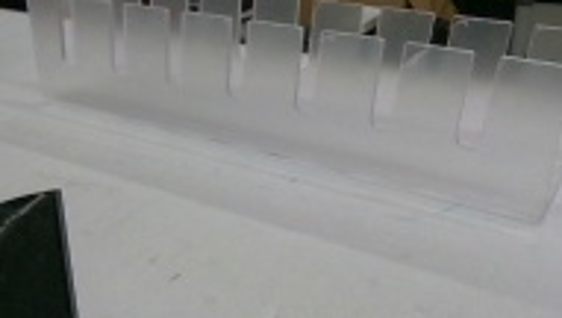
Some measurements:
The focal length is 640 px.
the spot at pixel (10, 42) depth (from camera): 0.529 metres
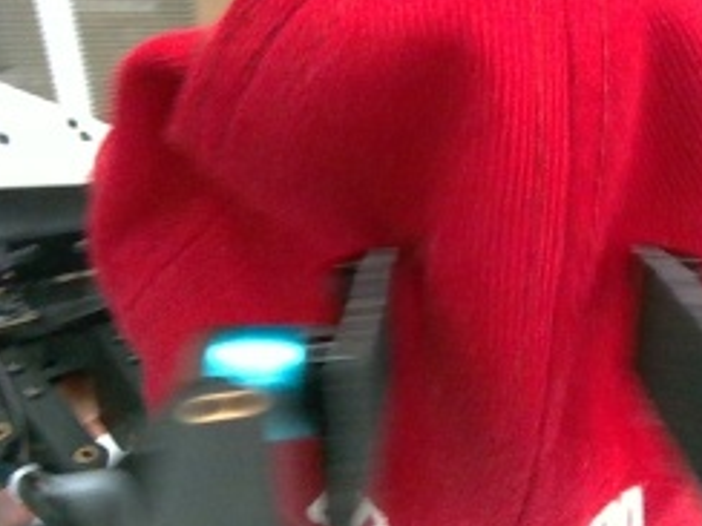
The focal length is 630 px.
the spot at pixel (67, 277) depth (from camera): 0.224 metres
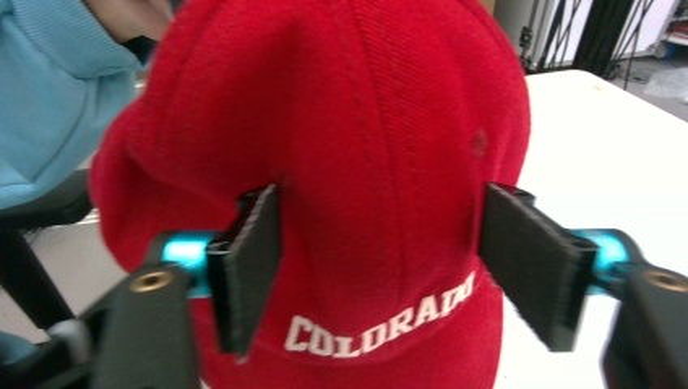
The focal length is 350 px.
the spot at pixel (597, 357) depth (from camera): 0.218 metres
